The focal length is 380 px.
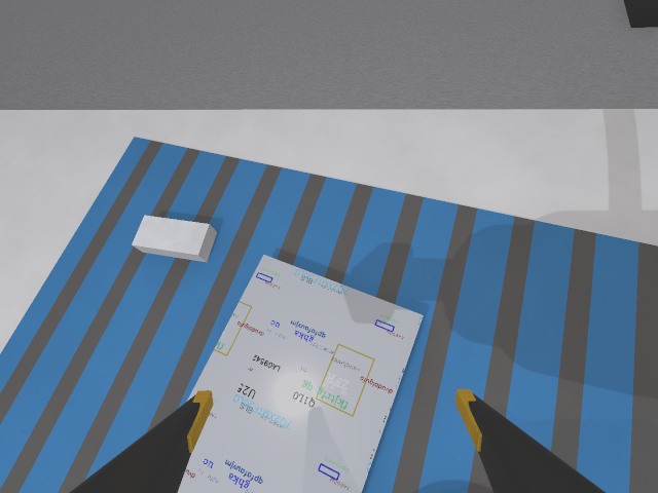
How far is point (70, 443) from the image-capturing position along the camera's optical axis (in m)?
0.27

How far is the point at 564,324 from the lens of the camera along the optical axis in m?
0.26

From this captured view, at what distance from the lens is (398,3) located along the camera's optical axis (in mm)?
1672

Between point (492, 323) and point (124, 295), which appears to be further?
point (124, 295)

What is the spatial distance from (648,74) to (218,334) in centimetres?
176.6

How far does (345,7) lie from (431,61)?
0.51 m

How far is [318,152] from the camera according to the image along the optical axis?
0.34 metres

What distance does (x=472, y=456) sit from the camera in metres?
0.23

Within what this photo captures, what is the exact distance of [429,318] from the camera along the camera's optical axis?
271 millimetres

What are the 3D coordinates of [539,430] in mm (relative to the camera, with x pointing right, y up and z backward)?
(131, -115, -235)

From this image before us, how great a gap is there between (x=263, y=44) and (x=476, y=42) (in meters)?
0.90

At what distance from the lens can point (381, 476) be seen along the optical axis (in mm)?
236

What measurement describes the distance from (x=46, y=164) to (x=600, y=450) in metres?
0.52

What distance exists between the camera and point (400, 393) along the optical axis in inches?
9.99

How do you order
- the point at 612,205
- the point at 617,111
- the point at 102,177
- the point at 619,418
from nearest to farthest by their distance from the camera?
the point at 619,418
the point at 612,205
the point at 617,111
the point at 102,177

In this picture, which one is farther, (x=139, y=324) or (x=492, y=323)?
(x=139, y=324)

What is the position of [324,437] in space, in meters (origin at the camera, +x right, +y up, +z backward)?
(-0.003, -0.119, -0.235)
